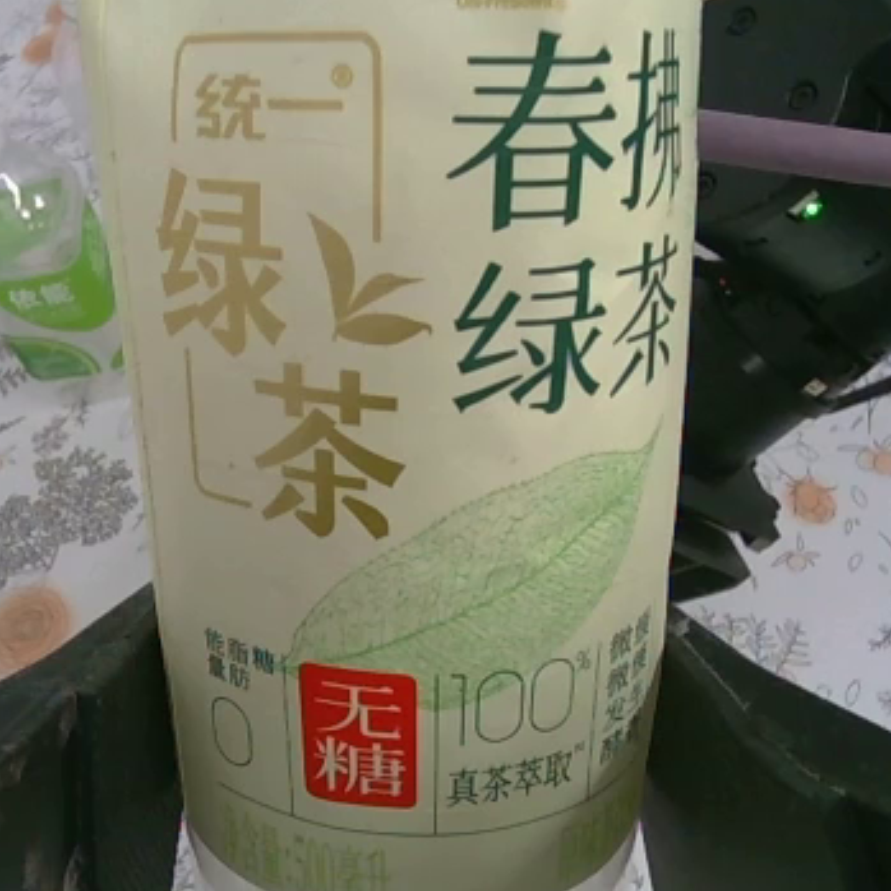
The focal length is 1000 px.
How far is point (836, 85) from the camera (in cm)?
20.8
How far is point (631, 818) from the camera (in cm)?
12.0
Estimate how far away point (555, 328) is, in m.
0.08
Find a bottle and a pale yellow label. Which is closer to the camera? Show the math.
Bottle: at (26, 246), depth ≈ 40.6 cm
Pale yellow label: at (399, 103), depth ≈ 7.4 cm
Compare the depths: 7.4 < 40.6
Closer: pale yellow label
